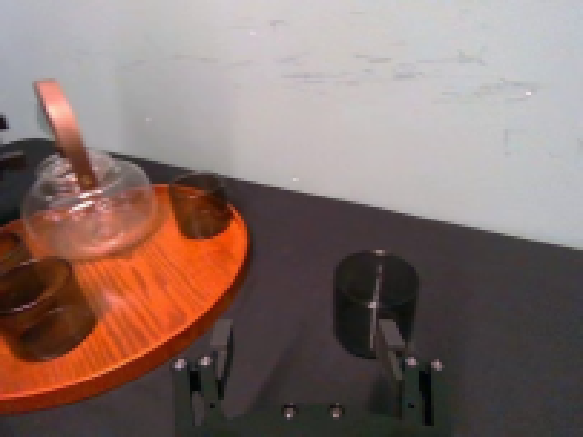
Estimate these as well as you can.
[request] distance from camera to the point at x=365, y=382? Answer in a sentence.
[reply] From the viewpoint of this photo, the point at x=365, y=382 is 26.2 cm away.
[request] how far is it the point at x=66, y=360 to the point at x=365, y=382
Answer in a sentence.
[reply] The distance separating the point at x=66, y=360 and the point at x=365, y=382 is roughly 24.0 cm.
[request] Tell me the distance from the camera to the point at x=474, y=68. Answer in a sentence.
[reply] In this image, the depth of the point at x=474, y=68 is roughly 36.1 cm.
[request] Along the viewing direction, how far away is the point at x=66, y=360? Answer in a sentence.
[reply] The estimated depth of the point at x=66, y=360 from the camera is 28.9 cm.
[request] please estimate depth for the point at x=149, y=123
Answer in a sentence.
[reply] The camera is separated from the point at x=149, y=123 by 63.6 cm.
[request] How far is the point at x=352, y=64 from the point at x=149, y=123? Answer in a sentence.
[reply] Taking depth into account, the point at x=352, y=64 and the point at x=149, y=123 are 39.4 cm apart.
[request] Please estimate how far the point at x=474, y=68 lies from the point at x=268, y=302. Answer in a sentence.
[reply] From the point at x=474, y=68 to the point at x=268, y=302 it is 31.2 cm.
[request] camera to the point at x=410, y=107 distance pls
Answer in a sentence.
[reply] The depth of the point at x=410, y=107 is 40.8 cm.
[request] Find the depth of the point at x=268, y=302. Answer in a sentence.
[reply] Along the camera's viewing axis, the point at x=268, y=302 is 33.8 cm out.
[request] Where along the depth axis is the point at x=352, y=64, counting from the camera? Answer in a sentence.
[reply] Measured from the camera, the point at x=352, y=64 is 41.6 cm away.
